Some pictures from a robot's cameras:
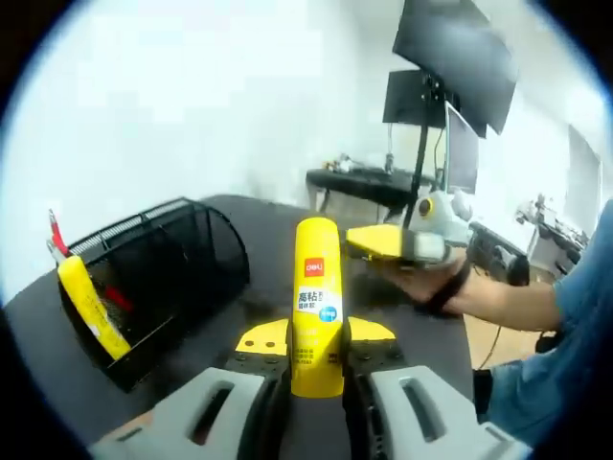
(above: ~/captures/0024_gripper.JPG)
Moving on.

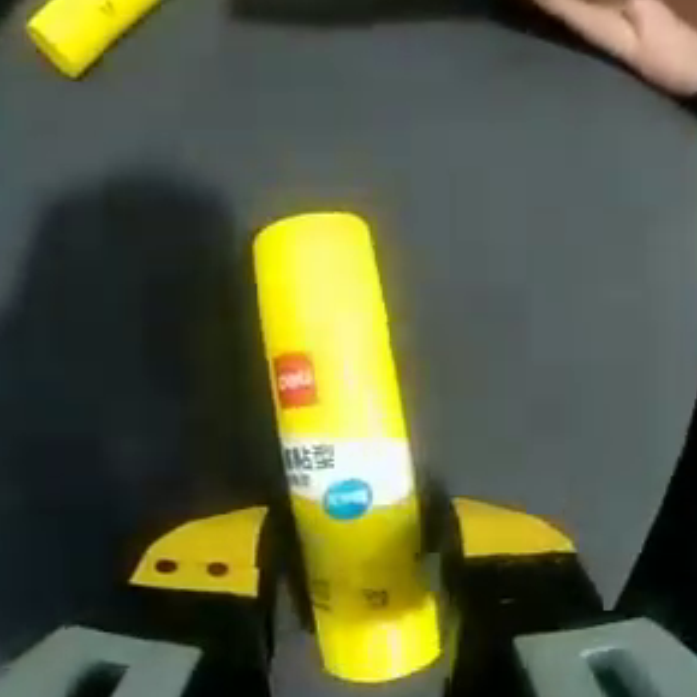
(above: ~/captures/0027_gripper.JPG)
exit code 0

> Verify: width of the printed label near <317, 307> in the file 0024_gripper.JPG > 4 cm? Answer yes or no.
No.
